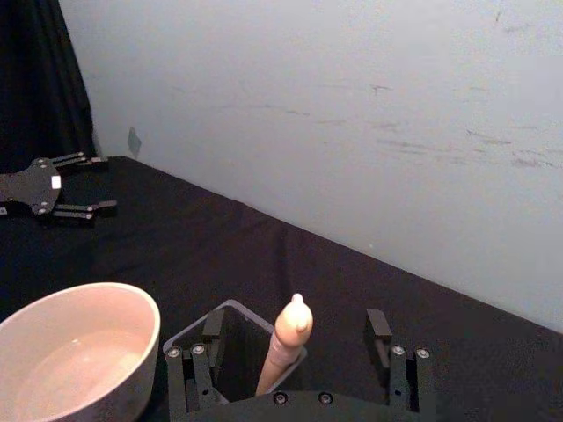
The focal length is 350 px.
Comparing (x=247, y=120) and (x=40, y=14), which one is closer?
(x=247, y=120)

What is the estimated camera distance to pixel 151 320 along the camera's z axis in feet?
0.931

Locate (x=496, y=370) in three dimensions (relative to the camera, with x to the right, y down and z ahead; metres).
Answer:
(0.197, 0.145, 0.311)

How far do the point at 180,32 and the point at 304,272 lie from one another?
17.43 inches

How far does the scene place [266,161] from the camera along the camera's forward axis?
54.8cm

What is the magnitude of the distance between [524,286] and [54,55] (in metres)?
1.025

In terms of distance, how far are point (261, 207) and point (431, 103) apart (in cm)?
32.1

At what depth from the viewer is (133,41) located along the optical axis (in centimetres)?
67.1

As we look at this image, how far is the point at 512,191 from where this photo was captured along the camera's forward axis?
0.336 meters

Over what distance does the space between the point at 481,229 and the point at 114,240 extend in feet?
1.594

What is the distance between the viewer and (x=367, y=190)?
0.446m

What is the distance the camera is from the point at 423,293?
402mm

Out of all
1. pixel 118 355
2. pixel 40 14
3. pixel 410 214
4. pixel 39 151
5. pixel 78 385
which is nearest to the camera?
pixel 78 385

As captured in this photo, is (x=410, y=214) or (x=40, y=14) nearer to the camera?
(x=410, y=214)

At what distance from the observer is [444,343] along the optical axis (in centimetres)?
33.9

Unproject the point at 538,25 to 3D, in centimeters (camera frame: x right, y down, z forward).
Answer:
(21.2, -15.2, 28.1)

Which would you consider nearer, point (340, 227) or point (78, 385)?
point (78, 385)

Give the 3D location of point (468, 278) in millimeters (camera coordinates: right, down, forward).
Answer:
(217, 77, 397)

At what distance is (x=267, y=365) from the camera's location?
179mm

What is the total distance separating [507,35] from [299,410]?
346 millimetres

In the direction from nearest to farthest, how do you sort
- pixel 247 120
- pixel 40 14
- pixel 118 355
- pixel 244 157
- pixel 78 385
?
pixel 78 385
pixel 118 355
pixel 247 120
pixel 244 157
pixel 40 14

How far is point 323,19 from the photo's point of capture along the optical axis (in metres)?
0.402

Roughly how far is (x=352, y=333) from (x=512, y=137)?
24.3 cm
